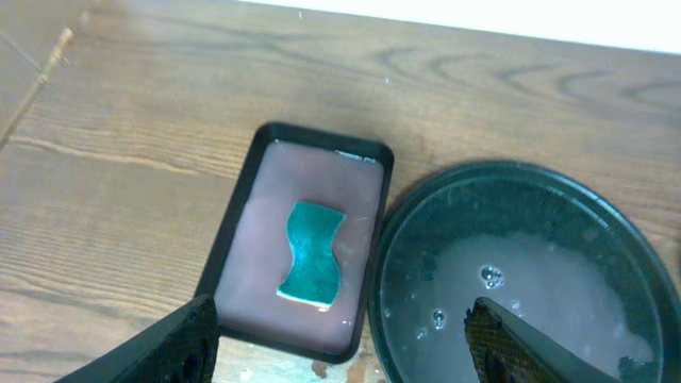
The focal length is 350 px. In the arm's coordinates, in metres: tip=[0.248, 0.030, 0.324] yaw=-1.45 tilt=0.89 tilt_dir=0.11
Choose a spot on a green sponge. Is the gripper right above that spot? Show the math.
Green sponge: pixel (311, 283)
Going straight down, the gripper lands at: (334, 342)
Error right in the image ≈ -0.028 m
Error up in the image ≈ 0.062 m
Image right, in the arm's axes = (cos(yaw), sin(yaw)) = (cos(-1.45), sin(-1.45)) = (0.121, -0.993)
Image up, in the arm's axes = (-sin(yaw), cos(yaw)) = (0.993, 0.121)
Move = error right × image right + error up × image up = -0.028 × (0.121, -0.993) + 0.062 × (0.993, 0.121) = (0.058, 0.035) m
Goal = tip + move = (0.248, 0.030) + (0.058, 0.035) = (0.306, 0.065) m
Distance to move = √(0.058² + 0.035²) = 0.068 m
Lined up (within 0.02 m)? 0.068 ≥ 0.02, so no
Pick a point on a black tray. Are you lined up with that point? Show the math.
Black tray: pixel (275, 131)
Going straight down, the gripper lands at: (334, 342)
Error right in the image ≈ -0.089 m
Error up in the image ≈ 0.271 m
Image right, in the arm's axes = (cos(yaw), sin(yaw)) = (cos(-1.45), sin(-1.45)) = (0.121, -0.993)
Image up, in the arm's axes = (-sin(yaw), cos(yaw)) = (0.993, 0.121)
Move = error right × image right + error up × image up = -0.089 × (0.121, -0.993) + 0.271 × (0.993, 0.121) = (0.258, 0.121) m
Goal = tip + move = (0.248, 0.030) + (0.258, 0.121) = (0.506, 0.151) m
Distance to move = √(0.258² + 0.121²) = 0.285 m
Lined up (within 0.02 m)? 0.285 ≥ 0.02, so no
